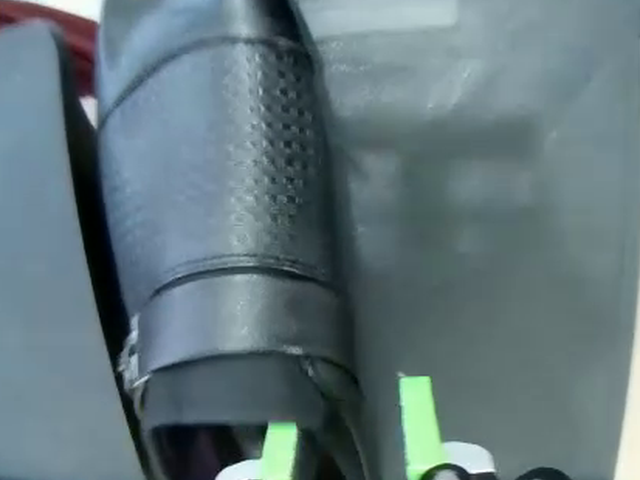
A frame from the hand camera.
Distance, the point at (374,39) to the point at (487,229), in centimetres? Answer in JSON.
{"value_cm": 8.6}

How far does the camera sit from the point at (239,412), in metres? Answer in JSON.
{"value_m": 0.136}

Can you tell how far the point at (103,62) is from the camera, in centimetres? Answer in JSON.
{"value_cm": 19.3}

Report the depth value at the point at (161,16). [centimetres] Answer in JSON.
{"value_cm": 17.9}

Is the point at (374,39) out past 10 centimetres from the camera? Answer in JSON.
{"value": true}

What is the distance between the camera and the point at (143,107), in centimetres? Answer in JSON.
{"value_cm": 18.0}

